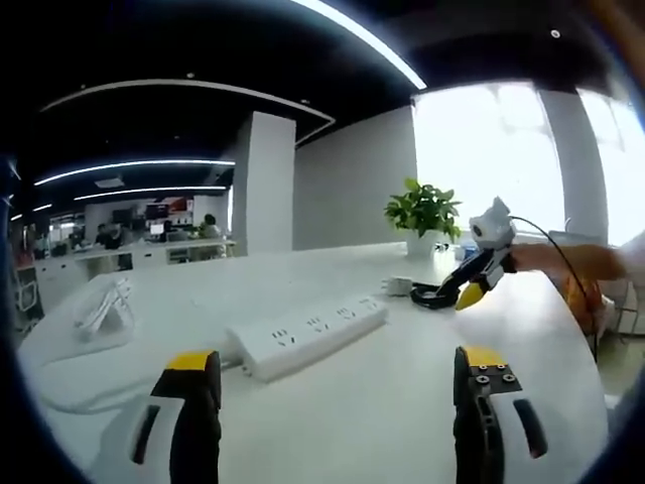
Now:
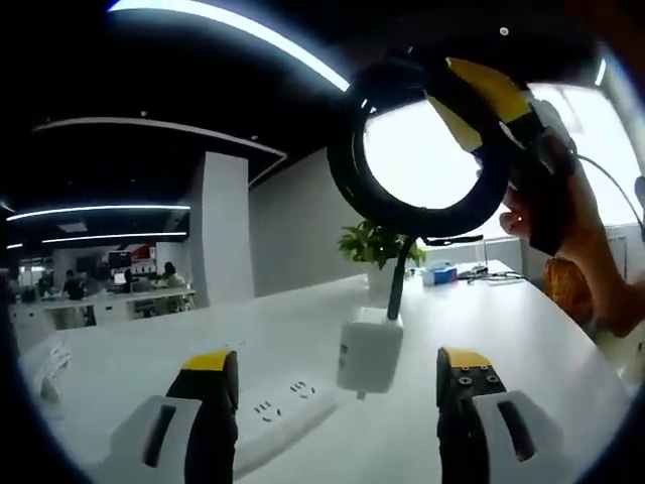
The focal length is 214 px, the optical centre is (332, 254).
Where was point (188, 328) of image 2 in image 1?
[247, 269]
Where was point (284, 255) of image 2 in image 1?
[325, 215]
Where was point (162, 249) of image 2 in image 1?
[200, 202]
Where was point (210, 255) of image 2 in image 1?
[252, 209]
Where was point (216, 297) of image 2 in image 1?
[255, 248]
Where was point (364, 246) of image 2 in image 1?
[407, 215]
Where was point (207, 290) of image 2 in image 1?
[246, 242]
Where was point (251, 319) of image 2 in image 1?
[304, 265]
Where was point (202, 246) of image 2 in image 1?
[245, 201]
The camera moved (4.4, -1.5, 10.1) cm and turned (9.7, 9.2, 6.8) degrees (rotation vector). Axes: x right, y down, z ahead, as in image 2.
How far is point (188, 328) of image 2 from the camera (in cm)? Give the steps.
Match in image 1: (247, 269)
Lens distortion: too large to triangulate
Depth ≈ 46.2 cm
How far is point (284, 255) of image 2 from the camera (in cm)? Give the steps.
Match in image 1: (325, 215)
Lens distortion: small
Corrected for the turn = (325, 215) rotated by (-9.7, -9.2, -6.8) degrees = (288, 254)
Parallax in x = 288 - 284 = 4 px, too small to triangulate
Depth ≈ 300.7 cm
